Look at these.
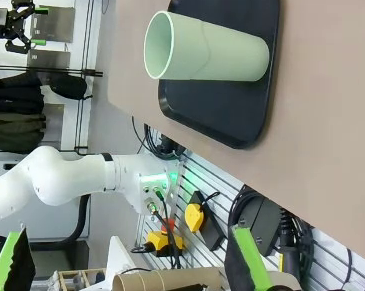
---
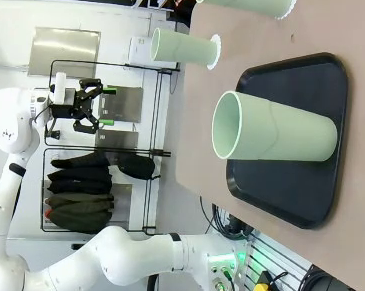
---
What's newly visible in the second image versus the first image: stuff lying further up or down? up
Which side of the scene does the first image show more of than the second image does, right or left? right
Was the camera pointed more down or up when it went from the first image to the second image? up
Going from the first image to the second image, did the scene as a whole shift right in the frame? yes
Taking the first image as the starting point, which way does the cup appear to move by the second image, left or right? right
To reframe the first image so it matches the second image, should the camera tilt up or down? up
